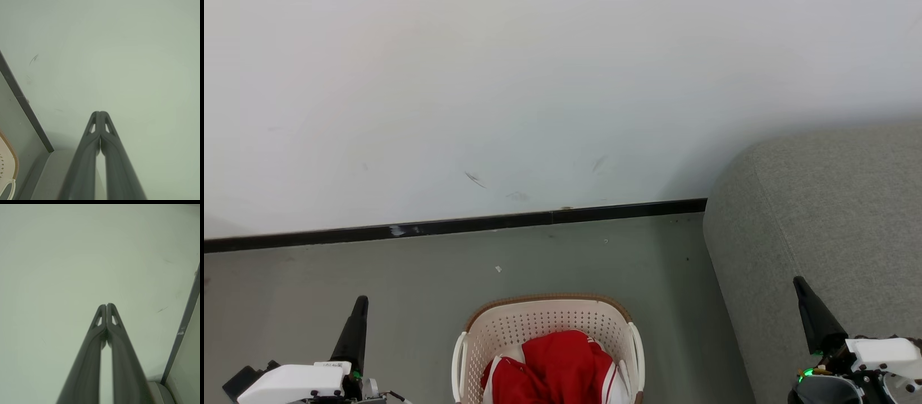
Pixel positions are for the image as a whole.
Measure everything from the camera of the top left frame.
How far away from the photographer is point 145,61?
49.3 cm

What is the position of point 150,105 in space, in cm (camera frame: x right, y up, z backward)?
(20.9, -2.3, -55.8)

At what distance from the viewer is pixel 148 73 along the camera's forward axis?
509mm

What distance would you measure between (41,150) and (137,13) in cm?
75.0

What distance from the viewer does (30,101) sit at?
0.677 m

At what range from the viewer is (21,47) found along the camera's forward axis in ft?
1.699

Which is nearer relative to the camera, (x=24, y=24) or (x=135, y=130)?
(x=24, y=24)

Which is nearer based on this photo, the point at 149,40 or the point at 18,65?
the point at 149,40

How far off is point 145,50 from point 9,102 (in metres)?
0.637

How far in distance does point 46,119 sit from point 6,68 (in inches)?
12.26

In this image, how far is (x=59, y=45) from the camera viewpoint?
0.502m

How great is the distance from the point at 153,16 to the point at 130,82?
23.9 cm

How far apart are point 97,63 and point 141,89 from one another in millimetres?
201

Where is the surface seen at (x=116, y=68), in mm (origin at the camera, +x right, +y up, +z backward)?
(63, 123, -528)

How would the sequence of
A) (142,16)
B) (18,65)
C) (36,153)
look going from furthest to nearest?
(36,153) → (18,65) → (142,16)

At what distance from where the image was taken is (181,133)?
23.73 inches

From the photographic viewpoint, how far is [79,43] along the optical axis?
0.493 meters

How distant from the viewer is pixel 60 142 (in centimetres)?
77.3

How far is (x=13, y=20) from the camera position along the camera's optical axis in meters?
0.461

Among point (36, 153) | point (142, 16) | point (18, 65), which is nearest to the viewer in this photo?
point (142, 16)

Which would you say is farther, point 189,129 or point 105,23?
point 189,129

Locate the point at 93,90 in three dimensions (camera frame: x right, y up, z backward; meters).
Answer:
(-0.026, 0.042, -0.590)

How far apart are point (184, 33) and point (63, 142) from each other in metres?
0.741
